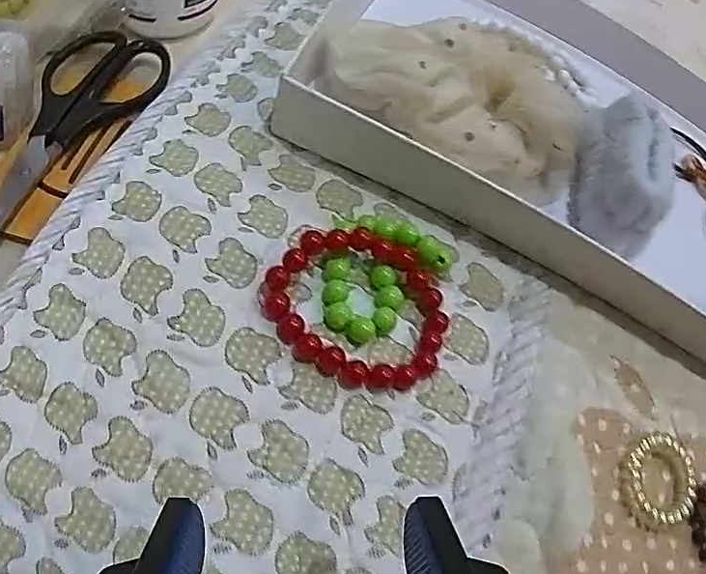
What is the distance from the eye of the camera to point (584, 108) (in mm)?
277

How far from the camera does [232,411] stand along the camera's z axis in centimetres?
18.9

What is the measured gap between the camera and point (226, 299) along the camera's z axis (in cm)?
20.7

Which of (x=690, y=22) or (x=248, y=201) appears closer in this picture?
(x=248, y=201)

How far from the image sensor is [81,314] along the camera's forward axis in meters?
0.190

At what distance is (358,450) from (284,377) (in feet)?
0.117

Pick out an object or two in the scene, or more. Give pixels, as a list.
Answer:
- gold spiral ring [655, 481]
- red bead bracelet [427, 346]
- green bead bracelet [361, 298]

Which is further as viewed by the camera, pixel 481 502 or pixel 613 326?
pixel 613 326

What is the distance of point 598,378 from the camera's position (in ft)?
0.771

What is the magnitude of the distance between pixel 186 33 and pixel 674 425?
29.9 cm

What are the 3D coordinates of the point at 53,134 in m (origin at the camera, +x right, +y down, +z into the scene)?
(-0.122, -0.067, 0.220)

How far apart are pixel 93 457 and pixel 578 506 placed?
0.175m

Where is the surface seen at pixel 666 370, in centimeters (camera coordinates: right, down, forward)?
(14.7, 3.5, 24.8)

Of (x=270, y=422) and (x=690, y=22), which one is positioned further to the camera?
(x=690, y=22)

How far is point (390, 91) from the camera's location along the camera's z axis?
242 millimetres

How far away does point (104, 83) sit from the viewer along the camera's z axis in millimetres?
240

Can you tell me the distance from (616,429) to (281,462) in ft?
0.458

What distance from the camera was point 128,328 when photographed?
192 millimetres
